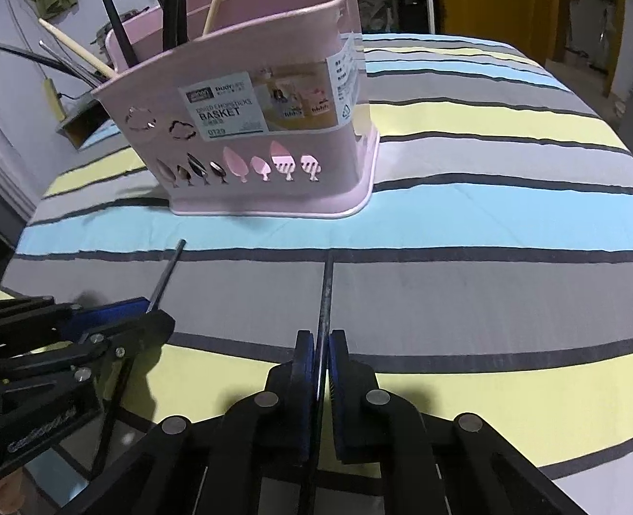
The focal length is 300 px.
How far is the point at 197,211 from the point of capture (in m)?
0.188

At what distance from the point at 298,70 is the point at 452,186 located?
0.106 m

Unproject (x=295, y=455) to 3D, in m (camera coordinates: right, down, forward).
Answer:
(-0.005, 0.050, 0.064)

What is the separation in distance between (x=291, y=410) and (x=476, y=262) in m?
0.105

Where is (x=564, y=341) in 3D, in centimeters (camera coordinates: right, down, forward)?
(11.1, 3.7, 9.5)

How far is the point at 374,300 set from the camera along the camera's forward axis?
130 millimetres

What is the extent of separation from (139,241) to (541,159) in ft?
0.943

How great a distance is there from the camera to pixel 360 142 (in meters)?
0.152

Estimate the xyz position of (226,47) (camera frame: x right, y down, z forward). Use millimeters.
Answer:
(-35, -82, 91)

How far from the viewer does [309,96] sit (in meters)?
0.108

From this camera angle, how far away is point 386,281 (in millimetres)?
133

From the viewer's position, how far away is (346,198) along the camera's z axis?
0.519 ft

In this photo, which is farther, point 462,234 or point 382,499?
point 462,234

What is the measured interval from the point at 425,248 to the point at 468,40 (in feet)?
1.441

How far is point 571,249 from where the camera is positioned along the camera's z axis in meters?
0.114

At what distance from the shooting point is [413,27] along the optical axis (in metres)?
1.126

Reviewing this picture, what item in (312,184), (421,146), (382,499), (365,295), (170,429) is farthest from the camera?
(421,146)

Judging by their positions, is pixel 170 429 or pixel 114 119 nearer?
pixel 170 429

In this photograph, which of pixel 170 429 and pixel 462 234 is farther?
pixel 462 234

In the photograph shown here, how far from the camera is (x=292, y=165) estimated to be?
145 millimetres

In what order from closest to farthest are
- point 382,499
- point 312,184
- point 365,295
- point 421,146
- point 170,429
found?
point 170,429 → point 382,499 → point 365,295 → point 312,184 → point 421,146

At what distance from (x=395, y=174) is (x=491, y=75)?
0.646 ft
